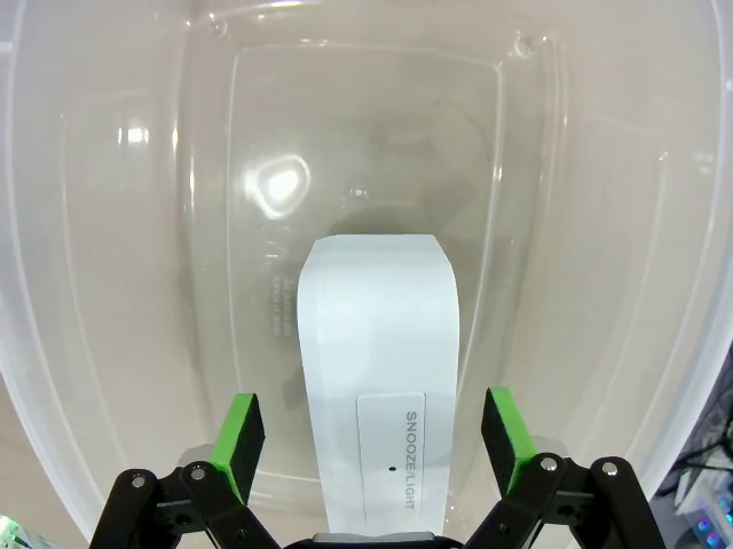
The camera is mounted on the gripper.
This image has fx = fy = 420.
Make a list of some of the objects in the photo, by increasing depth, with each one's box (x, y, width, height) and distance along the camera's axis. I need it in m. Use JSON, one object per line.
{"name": "white electronic device", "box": [298, 234, 161, 301], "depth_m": 0.117}
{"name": "clear plastic bin", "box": [0, 0, 733, 543], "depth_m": 0.172}

